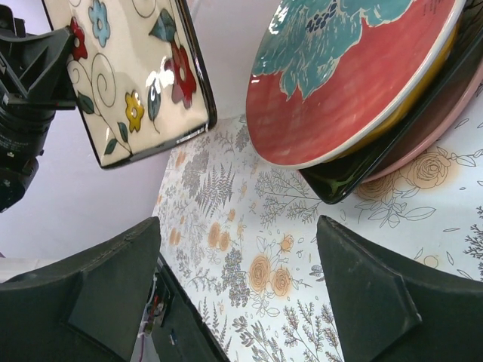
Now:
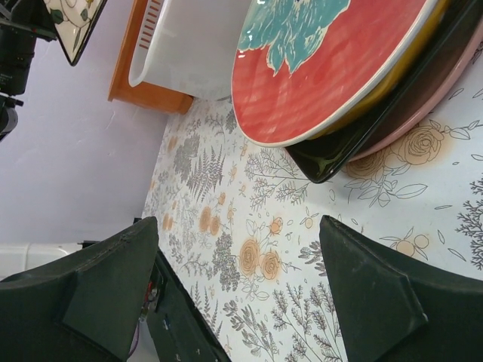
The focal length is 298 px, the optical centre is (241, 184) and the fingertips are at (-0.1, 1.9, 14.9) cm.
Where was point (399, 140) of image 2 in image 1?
[408, 165]
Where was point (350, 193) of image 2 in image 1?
[360, 213]
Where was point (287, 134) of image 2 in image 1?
[301, 157]
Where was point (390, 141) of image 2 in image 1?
[399, 165]
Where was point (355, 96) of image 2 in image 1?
[369, 124]
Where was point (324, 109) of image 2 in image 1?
[337, 135]
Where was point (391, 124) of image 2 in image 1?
[400, 150]
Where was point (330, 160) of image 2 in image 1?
[341, 182]
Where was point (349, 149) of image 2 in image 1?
[361, 173]
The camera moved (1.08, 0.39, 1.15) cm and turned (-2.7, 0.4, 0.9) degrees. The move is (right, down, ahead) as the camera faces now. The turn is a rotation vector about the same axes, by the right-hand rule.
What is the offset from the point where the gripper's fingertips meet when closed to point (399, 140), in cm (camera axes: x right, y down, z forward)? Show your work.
Same point in image 1: (408, 165)
Lens distortion: small
Without the rotation = (408, 165) rotated by (2.7, -0.4, -0.9) degrees = (406, 148)
Parallax in y = 148 - 140 = 8 px, too small to triangulate
Depth by eye ≈ 20.1 cm
Right of the camera = (x - centre x) * depth / focal length = (399 - 241) * 20.1 / 298 = 10.7 cm
Down from the camera = (y - centre y) * depth / focal length = (140 - 184) * 20.1 / 298 = -3.0 cm
From the fingertips = (right, down, depth) - fingertips = (10.7, -3.0, 20.1) - (-0.1, 1.9, 14.9) = (10.8, -4.9, 5.2) cm
Between the fingers? no
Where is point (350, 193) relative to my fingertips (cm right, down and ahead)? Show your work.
Same point in image 1: (360, 213)
Lens distortion: small
Without the rotation = (360, 213) rotated by (2.7, -0.4, -0.9) degrees = (358, 197)
Parallax in x = 358 - 350 = 8 px, too small to triangulate
Depth by eye ≈ 22.7 cm
Right of the camera = (x - centre x) * depth / focal length = (350 - 241) * 22.7 / 298 = 8.3 cm
Down from the camera = (y - centre y) * depth / focal length = (193 - 184) * 22.7 / 298 = 0.7 cm
From the fingertips = (right, down, depth) - fingertips = (8.3, 0.7, 22.7) - (-0.1, 1.9, 14.9) = (8.4, -1.2, 7.8) cm
Between the fingers? no
